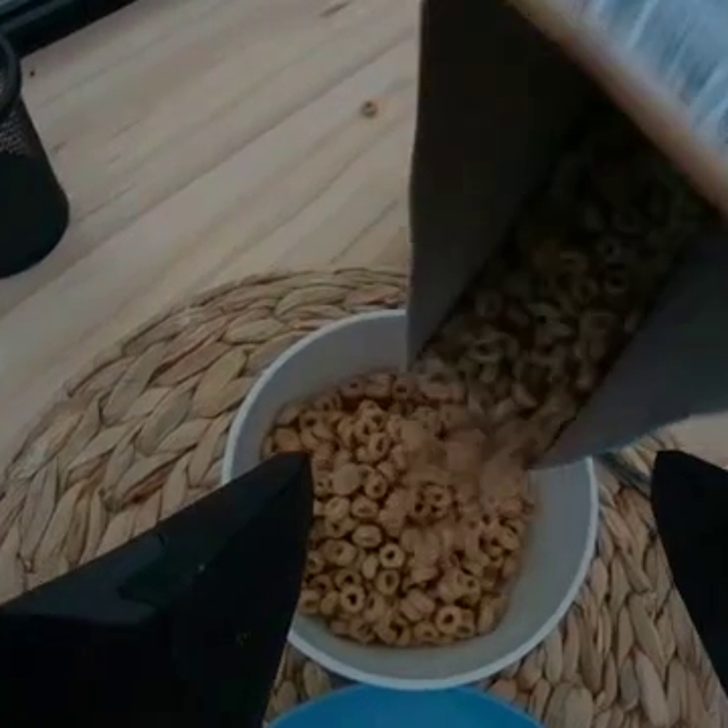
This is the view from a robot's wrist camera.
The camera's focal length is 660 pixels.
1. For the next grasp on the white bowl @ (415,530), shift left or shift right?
left
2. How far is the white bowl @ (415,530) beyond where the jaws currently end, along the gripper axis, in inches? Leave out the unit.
5.3
